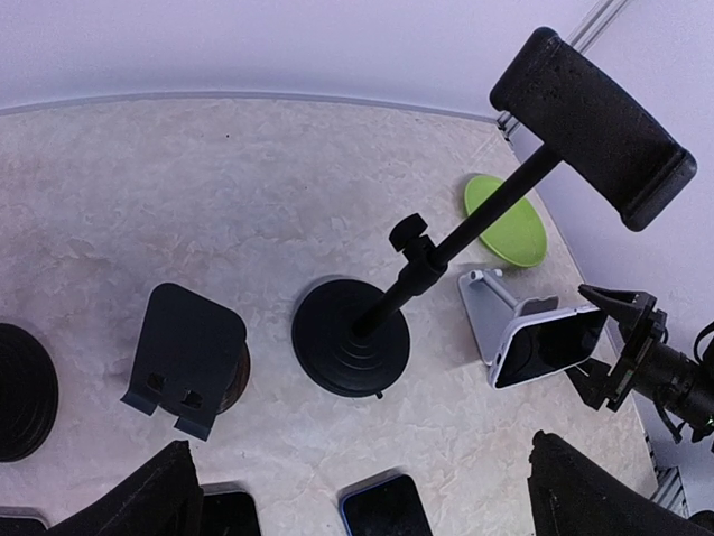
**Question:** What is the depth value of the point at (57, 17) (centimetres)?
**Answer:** Around 28.2 cm.

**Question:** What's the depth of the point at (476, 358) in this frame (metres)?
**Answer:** Around 0.412 m.

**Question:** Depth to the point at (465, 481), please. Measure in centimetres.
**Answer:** Around 33.7 cm.

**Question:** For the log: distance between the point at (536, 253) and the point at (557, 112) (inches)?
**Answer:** Around 17.4 in.

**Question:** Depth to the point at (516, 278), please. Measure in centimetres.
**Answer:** Around 49.8 cm.

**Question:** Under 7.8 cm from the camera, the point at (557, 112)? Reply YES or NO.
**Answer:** NO.

